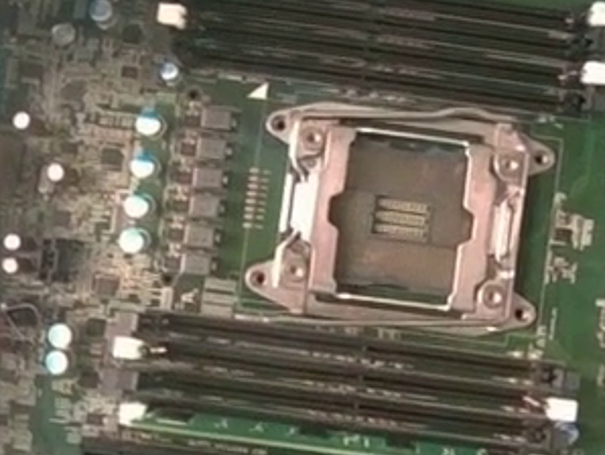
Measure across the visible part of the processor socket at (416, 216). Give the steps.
Real size ≈ 8.5 cm
Endpoints: (282, 202), (520, 227)
Size in the image = √((520 - 282)² + (227 - 202)²) = 239 px
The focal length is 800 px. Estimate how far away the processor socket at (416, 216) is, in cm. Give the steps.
Distance = focal length · real size / size in the image = 800 · 8.5 / 239 = 28.5 cm
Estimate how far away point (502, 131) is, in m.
0.287
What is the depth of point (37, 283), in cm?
28.8
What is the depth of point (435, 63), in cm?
28.9
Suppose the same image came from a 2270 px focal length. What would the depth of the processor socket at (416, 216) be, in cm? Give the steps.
Distance = focal length · real size / size in the image = 2270 · 8.5 / 239 = 80.7 cm
